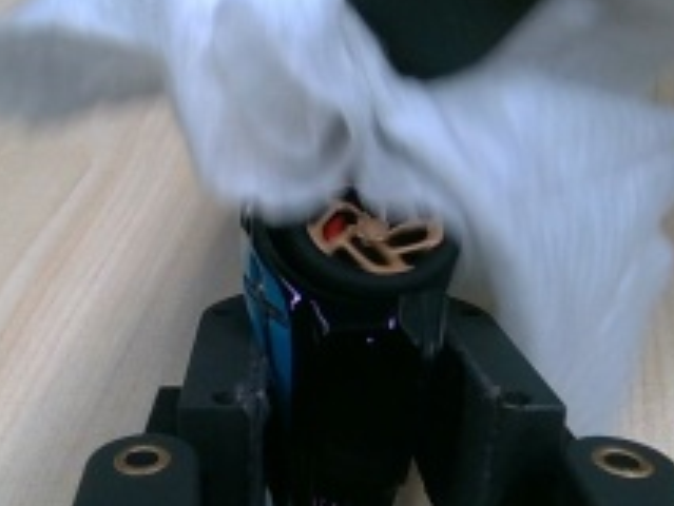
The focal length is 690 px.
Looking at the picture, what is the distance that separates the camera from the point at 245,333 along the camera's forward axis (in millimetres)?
87

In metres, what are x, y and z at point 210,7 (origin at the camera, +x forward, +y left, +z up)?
(0.072, 0.013, 0.025)

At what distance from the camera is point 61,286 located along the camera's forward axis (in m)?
0.157

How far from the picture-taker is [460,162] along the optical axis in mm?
73

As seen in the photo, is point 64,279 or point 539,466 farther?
point 64,279

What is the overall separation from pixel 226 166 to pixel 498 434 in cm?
4.1

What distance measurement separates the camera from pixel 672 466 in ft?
0.233

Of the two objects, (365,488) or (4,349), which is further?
(4,349)

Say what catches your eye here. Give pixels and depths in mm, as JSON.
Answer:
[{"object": "orange-marked end cap", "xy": [381, 245], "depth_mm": 78}]

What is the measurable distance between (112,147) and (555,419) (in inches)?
5.96

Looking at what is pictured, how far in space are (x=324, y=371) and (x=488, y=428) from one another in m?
0.020

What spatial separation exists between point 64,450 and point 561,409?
0.327 ft

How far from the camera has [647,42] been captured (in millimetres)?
95

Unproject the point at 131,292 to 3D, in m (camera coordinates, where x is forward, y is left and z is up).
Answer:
(0.156, 0.048, -0.009)

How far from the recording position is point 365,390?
0.082 meters

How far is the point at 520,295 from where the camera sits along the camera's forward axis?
8.7 cm

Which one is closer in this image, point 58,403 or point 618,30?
point 618,30

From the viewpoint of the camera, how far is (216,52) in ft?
0.238
